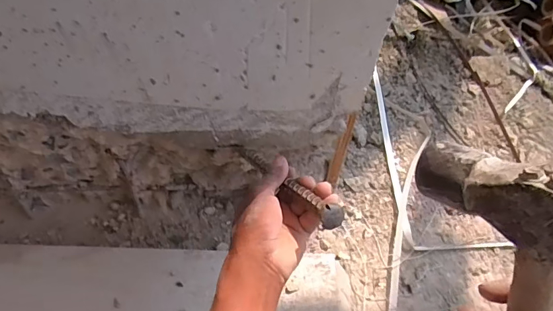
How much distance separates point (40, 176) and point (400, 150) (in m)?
0.63

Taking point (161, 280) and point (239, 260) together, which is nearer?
point (239, 260)

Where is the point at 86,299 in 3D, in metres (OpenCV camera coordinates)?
(-0.265, 0.200, 0.597)

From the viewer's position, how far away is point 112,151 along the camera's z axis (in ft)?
1.90

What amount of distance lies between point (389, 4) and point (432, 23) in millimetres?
774

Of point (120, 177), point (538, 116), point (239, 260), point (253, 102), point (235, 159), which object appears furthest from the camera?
point (538, 116)

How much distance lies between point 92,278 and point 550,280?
57.5 cm

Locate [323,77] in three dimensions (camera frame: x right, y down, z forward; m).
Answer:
(0.051, -0.084, 0.458)

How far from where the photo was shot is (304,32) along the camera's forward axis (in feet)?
1.33

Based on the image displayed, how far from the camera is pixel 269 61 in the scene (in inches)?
17.23

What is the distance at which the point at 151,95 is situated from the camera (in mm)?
478

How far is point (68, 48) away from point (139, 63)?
2.67 inches

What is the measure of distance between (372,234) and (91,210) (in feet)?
1.53

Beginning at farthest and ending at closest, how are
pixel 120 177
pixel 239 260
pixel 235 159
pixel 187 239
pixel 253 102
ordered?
pixel 187 239, pixel 120 177, pixel 235 159, pixel 253 102, pixel 239 260

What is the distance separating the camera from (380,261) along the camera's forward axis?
0.71 m

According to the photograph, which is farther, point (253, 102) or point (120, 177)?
point (120, 177)

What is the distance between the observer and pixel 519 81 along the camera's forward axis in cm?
103.2

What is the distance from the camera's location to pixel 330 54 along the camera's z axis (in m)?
0.43

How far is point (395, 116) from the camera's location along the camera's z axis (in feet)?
2.90

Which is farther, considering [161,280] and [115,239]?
[115,239]

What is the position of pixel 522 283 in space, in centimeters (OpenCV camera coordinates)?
(13.1, 6.8, 22.8)

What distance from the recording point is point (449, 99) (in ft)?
3.09

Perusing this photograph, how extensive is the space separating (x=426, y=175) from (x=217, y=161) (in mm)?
369
